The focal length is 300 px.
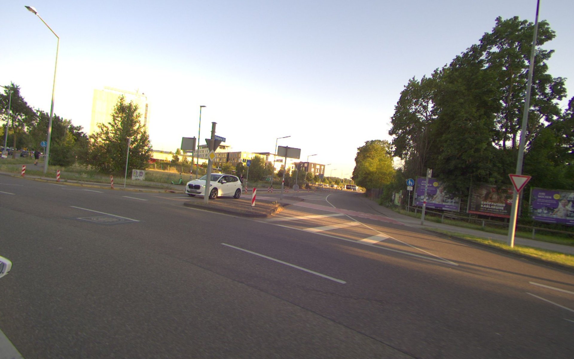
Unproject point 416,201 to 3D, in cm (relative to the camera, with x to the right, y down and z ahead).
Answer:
(1182, 125, 2713)

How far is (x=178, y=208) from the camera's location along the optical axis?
12126 mm

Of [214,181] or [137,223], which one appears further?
[214,181]

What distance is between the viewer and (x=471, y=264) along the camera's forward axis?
8232 mm

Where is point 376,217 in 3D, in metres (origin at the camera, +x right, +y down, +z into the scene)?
(6.12, 1.98, 20.43)

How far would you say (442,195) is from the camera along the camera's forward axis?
26365 millimetres

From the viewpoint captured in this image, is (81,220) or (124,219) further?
(124,219)

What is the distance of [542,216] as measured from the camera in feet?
77.5

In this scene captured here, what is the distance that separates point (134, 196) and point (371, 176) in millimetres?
53409

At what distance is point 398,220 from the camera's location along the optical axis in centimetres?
2014

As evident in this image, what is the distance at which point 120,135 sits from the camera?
2844 cm

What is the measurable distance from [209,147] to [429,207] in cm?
2124

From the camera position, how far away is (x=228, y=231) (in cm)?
829

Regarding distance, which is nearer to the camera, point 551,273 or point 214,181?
point 551,273

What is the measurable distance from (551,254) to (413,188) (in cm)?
1205

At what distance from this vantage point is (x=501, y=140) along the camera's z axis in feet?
78.2

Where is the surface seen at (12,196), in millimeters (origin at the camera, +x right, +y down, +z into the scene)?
(-9129, 270, 9759)

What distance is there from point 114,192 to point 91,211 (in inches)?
300

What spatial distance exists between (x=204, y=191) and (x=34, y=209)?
9.72 m

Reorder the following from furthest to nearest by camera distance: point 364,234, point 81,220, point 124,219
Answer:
1. point 364,234
2. point 124,219
3. point 81,220

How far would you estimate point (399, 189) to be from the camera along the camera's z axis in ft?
99.6

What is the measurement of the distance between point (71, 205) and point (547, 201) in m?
31.0

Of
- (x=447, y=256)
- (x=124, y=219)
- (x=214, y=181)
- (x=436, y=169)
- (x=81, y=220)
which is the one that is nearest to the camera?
(x=81, y=220)
